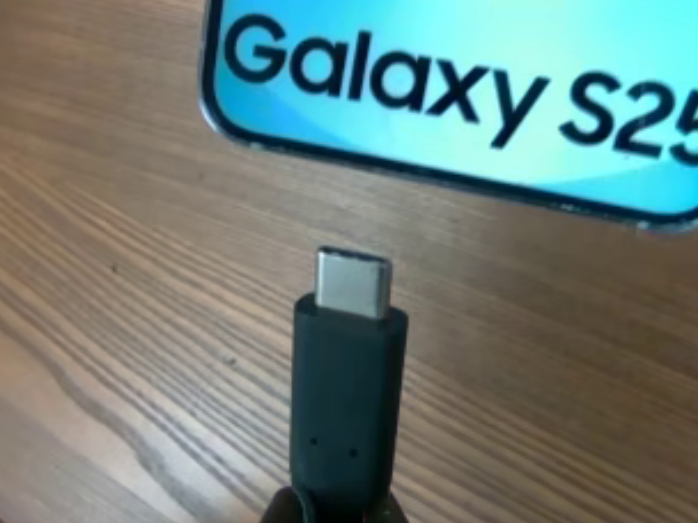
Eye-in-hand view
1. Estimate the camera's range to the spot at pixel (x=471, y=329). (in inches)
13.6 in
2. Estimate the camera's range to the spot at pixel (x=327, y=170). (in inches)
15.2 in
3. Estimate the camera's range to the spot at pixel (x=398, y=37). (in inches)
3.6 in
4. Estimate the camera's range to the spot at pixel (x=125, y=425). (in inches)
17.3 in
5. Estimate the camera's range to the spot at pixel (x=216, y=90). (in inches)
3.8 in
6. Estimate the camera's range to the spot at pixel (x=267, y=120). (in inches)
3.8 in
